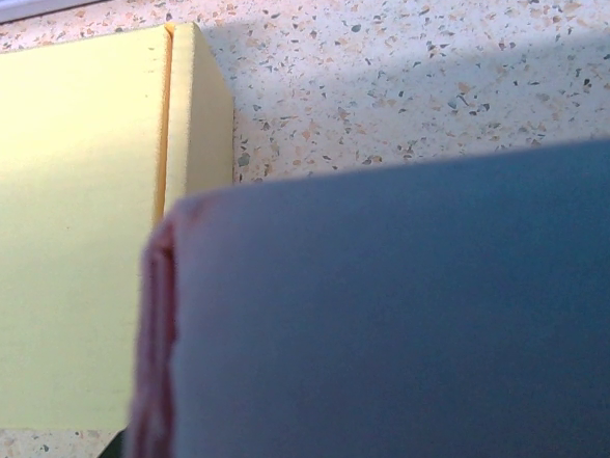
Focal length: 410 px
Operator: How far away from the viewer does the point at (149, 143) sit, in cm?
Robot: 10 centimeters
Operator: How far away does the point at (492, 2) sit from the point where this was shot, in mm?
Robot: 139 millimeters
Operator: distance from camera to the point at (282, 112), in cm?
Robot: 14 centimeters
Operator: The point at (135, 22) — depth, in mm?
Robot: 164 millimeters
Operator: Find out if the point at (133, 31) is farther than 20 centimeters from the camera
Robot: no
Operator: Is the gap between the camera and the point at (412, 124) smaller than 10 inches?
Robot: yes
